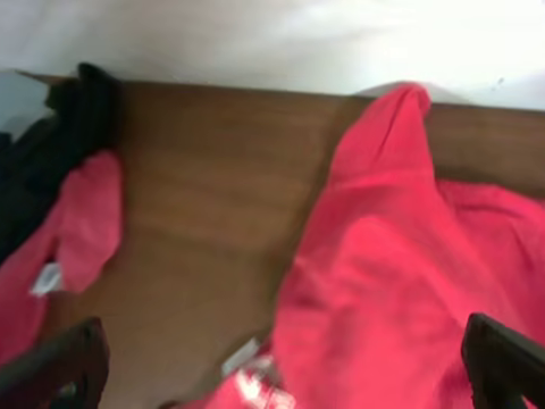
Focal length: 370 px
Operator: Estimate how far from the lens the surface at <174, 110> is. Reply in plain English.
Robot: The surface at <174, 110> sits about 0.38 m away.
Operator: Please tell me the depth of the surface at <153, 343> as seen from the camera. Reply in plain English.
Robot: Roughly 0.32 m.
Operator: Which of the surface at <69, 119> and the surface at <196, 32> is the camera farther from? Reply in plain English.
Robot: The surface at <69, 119>, it's more distant.
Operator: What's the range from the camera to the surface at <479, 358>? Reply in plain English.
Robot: About 0.09 m.
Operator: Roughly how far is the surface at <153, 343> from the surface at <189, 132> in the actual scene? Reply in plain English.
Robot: It's about 0.20 m.
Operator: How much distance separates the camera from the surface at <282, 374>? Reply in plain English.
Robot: Estimated at 0.23 m.
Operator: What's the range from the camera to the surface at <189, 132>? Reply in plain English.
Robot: Depth: 0.37 m.
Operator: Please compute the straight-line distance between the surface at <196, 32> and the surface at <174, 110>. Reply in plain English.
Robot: It's about 0.10 m.
